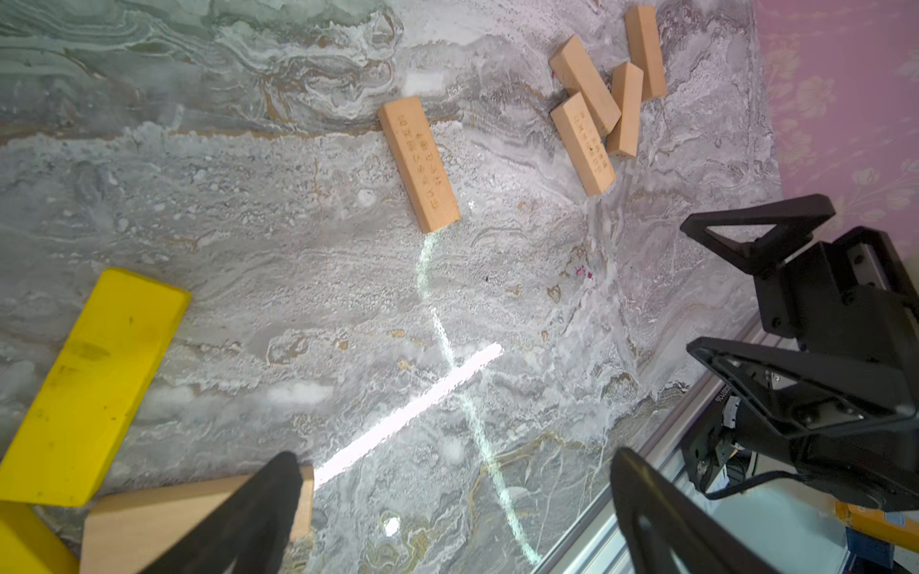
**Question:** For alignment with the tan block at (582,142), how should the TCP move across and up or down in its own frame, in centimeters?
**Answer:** right: 10.3 / up: 6.5

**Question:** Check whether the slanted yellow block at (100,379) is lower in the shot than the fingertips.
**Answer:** no

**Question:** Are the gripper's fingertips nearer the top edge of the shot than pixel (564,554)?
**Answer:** yes

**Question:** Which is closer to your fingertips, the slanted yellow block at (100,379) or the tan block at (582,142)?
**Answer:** slanted yellow block

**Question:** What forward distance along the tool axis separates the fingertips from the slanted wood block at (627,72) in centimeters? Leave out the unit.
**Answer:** 27.0

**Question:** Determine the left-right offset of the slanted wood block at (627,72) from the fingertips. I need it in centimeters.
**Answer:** right: 15.2

